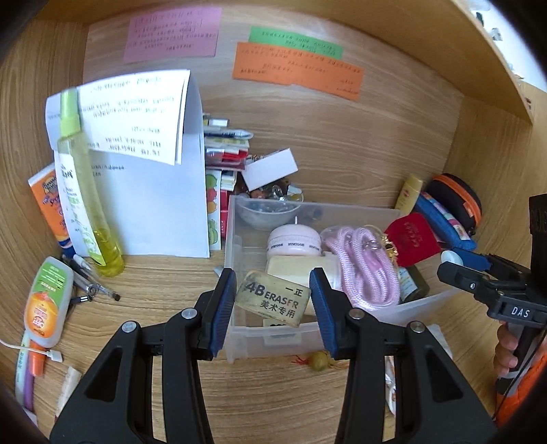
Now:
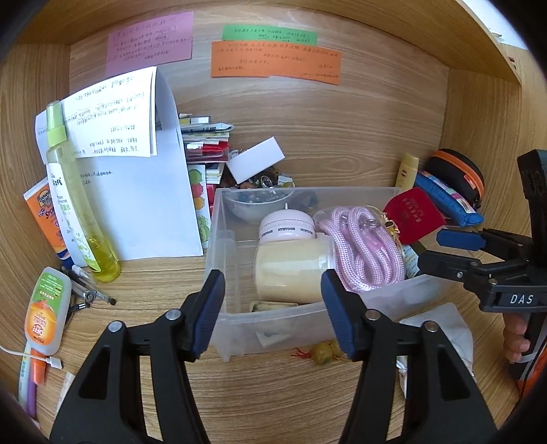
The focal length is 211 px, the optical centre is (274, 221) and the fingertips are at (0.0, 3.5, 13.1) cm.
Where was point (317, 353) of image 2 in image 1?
[315, 360]
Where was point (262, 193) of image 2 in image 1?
[273, 204]
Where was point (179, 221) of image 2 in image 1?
[189, 223]
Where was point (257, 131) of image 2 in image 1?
[272, 138]
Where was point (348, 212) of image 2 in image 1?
[352, 232]
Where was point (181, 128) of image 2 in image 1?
[203, 134]
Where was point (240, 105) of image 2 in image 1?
[258, 110]
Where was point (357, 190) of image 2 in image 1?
[362, 209]
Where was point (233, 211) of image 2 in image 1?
[242, 216]
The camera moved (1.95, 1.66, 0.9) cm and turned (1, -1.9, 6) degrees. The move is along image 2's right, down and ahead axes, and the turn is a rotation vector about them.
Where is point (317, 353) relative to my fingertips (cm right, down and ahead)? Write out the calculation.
Same point in image 1: (315, 360)
Lens distortion: too large to triangulate
Depth by eye ≈ 14.2 cm
Right of the camera ≈ 3.4 cm
Down from the camera ≈ 10.5 cm
From the fingertips = (right, down, depth) - fingertips = (3.4, 10.5, 14.2) - (0.0, 3.5, 13.1) = (3.4, 7.0, 1.1) cm
Would closing now pinch that exact spot? no
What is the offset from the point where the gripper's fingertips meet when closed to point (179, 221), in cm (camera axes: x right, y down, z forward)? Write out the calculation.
Same point in image 1: (189, 223)
Lens distortion: too large to triangulate
Depth by eye ≈ 22.2 cm
Right of the camera ≈ -10.8 cm
Down from the camera ≈ 0.0 cm
From the fingertips = (right, down, depth) - fingertips = (-10.8, 0.0, 22.2) - (0.0, 3.5, 13.1) = (-10.8, -3.5, 9.1) cm
Would closing now pinch that exact spot? no
